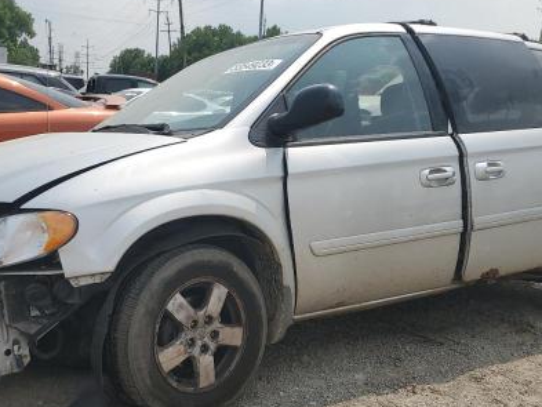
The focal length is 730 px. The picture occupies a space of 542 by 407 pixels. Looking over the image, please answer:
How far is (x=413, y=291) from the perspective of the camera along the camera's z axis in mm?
3871

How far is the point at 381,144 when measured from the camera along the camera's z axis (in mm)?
3650

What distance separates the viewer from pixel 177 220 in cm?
300

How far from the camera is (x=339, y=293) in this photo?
353 cm

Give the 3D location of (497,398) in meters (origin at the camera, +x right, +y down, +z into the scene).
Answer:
(1.10, 0.95, 3.52)

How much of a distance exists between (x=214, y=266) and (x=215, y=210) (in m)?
0.24

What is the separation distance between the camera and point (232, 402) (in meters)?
3.17

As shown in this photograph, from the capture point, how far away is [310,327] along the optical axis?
442 cm

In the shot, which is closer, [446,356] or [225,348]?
[225,348]

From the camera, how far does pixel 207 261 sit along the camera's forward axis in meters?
3.00

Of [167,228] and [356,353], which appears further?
[356,353]

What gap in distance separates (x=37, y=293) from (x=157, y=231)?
1.75ft

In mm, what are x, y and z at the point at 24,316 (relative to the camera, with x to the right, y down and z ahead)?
(-964, 441, 2804)

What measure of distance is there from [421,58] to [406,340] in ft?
5.27

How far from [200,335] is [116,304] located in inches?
14.9

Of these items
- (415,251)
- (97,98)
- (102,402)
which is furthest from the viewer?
(97,98)

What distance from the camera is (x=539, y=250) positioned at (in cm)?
440

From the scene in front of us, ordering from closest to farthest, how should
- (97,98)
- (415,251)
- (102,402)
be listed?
(102,402) → (415,251) → (97,98)

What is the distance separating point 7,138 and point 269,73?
3827 mm

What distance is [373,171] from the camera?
355 centimetres

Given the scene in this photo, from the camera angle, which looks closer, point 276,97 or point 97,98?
point 276,97

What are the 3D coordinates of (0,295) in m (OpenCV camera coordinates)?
(-1.04, 0.35, 2.76)

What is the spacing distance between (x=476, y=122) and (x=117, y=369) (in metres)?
2.41
